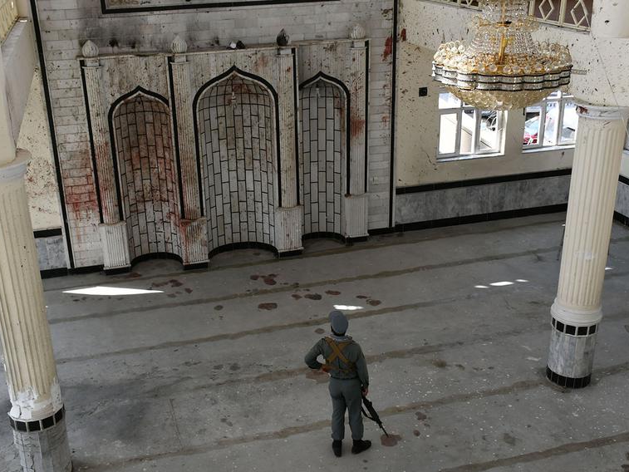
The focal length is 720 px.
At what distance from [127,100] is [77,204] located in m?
1.78

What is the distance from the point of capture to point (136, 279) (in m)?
11.3

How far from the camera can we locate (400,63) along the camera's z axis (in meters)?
11.8

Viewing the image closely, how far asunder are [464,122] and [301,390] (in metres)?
8.24

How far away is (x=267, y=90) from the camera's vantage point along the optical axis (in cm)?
1116

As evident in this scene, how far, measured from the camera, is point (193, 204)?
11.3 m

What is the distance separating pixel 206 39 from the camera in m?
10.8

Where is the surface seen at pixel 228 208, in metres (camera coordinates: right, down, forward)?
(-1.44, -0.47, 12.13)

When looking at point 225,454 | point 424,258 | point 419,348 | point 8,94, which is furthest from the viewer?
point 424,258

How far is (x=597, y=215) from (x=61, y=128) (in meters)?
7.43

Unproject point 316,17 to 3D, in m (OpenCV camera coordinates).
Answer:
(0.02, -3.38, 11.22)

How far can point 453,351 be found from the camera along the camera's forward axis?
9.16m

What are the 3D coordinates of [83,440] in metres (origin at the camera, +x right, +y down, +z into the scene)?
(-2.46, 2.18, 7.65)

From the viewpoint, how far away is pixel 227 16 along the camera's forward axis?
1078 centimetres

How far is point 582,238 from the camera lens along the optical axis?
7.78 meters

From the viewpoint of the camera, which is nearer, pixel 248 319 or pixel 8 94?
pixel 8 94

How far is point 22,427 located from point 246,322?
3815 mm

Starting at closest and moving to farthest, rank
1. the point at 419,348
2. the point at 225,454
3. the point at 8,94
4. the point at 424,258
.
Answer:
the point at 8,94 < the point at 225,454 < the point at 419,348 < the point at 424,258

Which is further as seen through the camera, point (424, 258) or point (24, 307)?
point (424, 258)

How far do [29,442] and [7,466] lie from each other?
753mm

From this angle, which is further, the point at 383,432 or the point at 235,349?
the point at 235,349

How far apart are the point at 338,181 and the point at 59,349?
533 centimetres

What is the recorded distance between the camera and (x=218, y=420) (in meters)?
7.94
